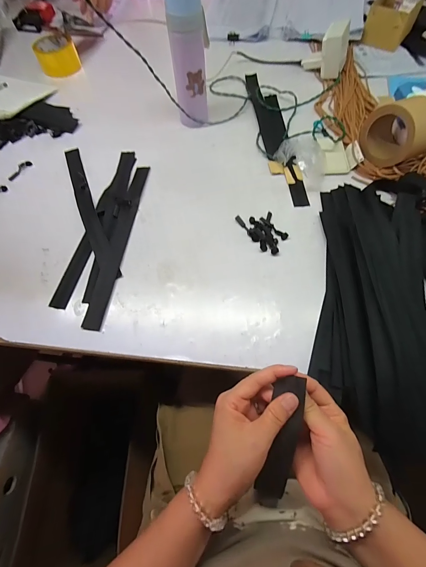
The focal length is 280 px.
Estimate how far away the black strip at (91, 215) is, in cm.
54.5
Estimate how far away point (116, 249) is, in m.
0.510
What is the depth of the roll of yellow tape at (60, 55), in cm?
74.4
